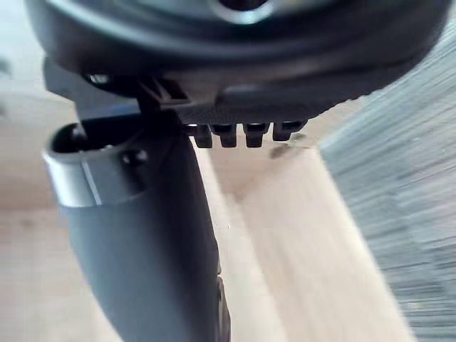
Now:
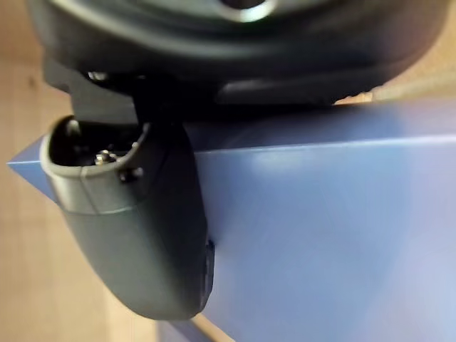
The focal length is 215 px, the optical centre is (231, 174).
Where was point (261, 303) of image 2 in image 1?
out of view
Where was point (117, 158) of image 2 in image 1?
moved
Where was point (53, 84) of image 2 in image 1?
on the gripper
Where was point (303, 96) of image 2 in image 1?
on the gripper
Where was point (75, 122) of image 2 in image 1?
on the gripper
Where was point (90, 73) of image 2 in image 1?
on the gripper
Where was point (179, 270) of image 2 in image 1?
on the gripper
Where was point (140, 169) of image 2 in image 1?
on the gripper
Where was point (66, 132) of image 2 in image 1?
on the gripper
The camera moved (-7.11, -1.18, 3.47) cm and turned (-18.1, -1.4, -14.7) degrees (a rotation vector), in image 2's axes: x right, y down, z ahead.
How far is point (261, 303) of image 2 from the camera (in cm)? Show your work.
Same point in image 1: out of view, so can't triangulate
Estimated depth ≈ 12.3 cm
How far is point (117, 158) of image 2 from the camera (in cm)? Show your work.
Same point in image 1: it moved, so can't triangulate
Estimated depth ≈ 5.2 cm
